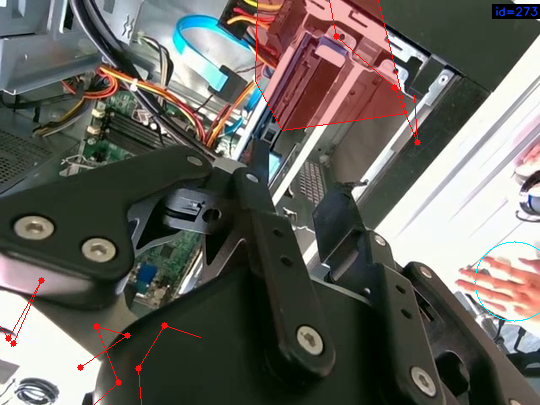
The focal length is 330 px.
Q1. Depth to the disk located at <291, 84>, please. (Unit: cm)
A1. 20.1

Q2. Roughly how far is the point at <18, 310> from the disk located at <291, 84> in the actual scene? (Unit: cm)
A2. 17.7

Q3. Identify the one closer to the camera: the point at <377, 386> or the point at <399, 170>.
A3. point at <377, 386>

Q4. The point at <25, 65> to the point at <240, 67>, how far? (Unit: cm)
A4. 18.5

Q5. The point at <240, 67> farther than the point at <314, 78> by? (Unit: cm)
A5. 14.4

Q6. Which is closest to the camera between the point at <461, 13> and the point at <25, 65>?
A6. point at <461, 13>

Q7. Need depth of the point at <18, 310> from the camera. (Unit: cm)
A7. 6.0

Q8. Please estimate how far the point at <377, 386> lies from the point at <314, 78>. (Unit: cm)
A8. 17.0

